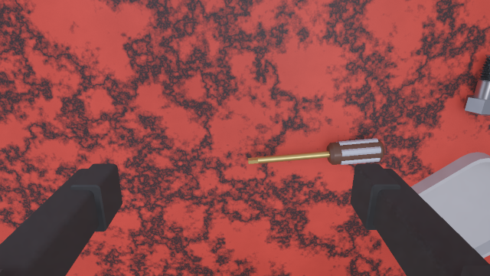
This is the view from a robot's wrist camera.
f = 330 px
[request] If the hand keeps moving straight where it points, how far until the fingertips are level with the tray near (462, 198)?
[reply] Roughly 201 mm.
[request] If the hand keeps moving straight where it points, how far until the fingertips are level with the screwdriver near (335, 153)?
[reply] Roughly 181 mm.
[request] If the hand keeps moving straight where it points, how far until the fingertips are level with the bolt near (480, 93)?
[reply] Roughly 188 mm.
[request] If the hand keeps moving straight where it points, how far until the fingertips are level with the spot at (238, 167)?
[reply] Roughly 203 mm.
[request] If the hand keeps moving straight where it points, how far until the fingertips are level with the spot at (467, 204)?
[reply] Roughly 201 mm.
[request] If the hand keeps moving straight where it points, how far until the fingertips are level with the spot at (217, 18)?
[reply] Roughly 204 mm.
